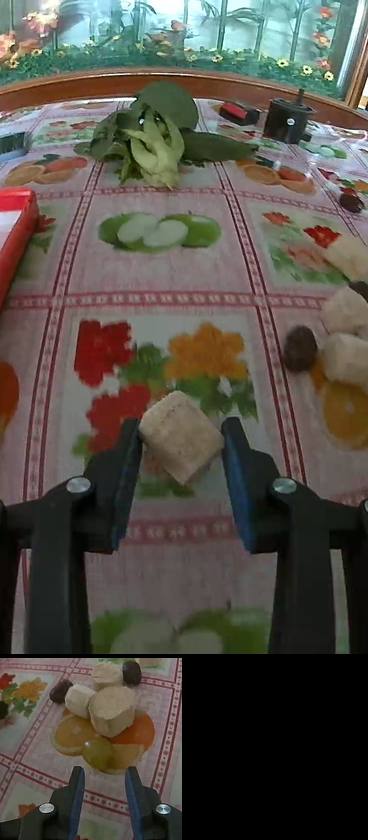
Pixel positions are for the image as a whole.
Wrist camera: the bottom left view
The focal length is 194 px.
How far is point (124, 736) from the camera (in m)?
0.159
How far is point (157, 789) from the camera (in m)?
0.130
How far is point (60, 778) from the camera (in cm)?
14.8
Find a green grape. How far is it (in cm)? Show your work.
Location: (98, 753)
Endpoints: (82, 748), (113, 758)
Size in pixels = √((113 − 82)² + (758 − 748)²) = 33 px
True size ≈ 2.5 cm
Distance = focal length × true size / size in pixels = 194 × 2.5 / 33 = 14.7 cm
